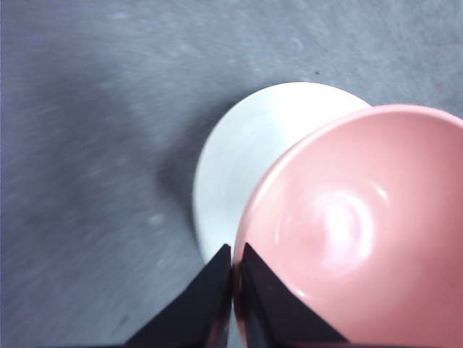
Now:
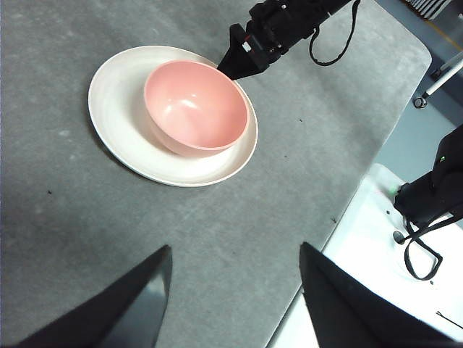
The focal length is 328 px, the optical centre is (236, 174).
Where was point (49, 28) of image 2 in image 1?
[155, 38]
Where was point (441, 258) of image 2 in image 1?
out of view
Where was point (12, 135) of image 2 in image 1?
[88, 221]
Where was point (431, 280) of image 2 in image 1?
out of view
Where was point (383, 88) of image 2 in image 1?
out of view
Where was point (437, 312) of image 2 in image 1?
out of view
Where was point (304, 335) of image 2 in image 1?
out of view
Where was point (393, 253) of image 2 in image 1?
out of view
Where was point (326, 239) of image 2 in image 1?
out of view
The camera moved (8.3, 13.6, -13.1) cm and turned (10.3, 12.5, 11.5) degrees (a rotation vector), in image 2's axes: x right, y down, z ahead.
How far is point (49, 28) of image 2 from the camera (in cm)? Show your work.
Same point in image 1: (155, 38)
Lens distortion: small
With the camera's turn undone = (155, 38) rotated by (-10.3, -12.5, -11.5) degrees = (59, 120)
Shift in y = 120 − 28 = 92 px
Pixels from centre = 120 − 174 = -54 px
Depth = (focal length × move down − pixels from centre × move ahead) / shift = (328 × 13.6 − (-54) × (-13.1)) / 92 = (4460.8 − 707.4) / 92 = 3753.4 / 92 = 40.8 cm
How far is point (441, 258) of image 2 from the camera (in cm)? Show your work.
Same point in image 1: out of view, so can't triangulate
Depth ≈ 47.3 cm
